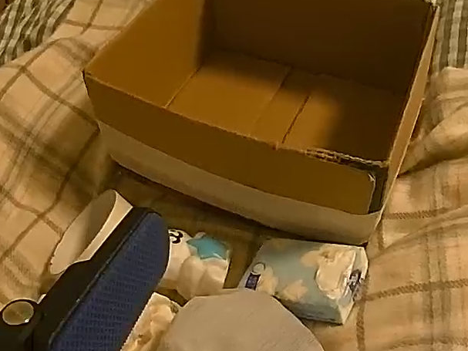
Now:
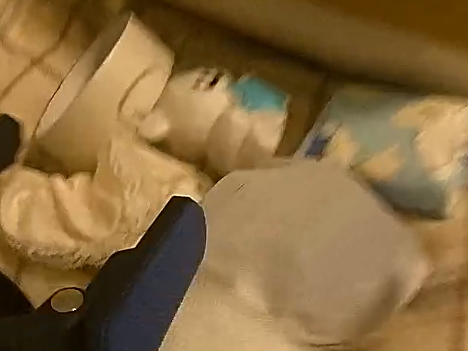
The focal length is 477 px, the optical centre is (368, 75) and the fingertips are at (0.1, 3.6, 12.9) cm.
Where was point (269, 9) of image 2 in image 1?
[212, 187]
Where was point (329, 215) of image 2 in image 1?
[260, 320]
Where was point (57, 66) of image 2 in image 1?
[57, 220]
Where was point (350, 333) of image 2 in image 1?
out of view
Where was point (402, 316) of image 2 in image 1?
out of view
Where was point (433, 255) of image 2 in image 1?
[330, 349]
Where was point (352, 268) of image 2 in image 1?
out of view
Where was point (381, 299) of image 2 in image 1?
out of view
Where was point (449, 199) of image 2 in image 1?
[341, 311]
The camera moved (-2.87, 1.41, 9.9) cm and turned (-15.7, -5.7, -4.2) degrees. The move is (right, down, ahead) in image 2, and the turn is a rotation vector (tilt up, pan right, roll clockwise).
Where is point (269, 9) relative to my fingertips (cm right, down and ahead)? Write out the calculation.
In image 1: (212, 187)
Lens distortion: too large to triangulate
Depth by eye ≈ 22.5 cm
Right of the camera ≈ -4.8 cm
Down from the camera ≈ -3.2 cm
From the fingertips = (right, down, depth) - fingertips = (-4.8, -3.2, 22.5) - (0.1, 3.6, 12.9) = (-4.9, -6.8, 9.6) cm
Between the fingers? no
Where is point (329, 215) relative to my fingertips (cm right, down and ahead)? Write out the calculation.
In image 1: (260, 320)
Lens distortion: too large to triangulate
Depth by eye ≈ 14.6 cm
Right of the camera = (x - centre x) × depth / focal length = (329 - 368) × 14.6 / 477 = -1.2 cm
Down from the camera = (y - centre y) × depth / focal length = (215 - 75) × 14.6 / 477 = 4.3 cm
From the fingertips = (right, down, depth) - fingertips = (-1.2, 4.3, 14.6) - (0.1, 3.6, 12.9) = (-1.3, 0.7, 1.7) cm
Between the fingers? maybe
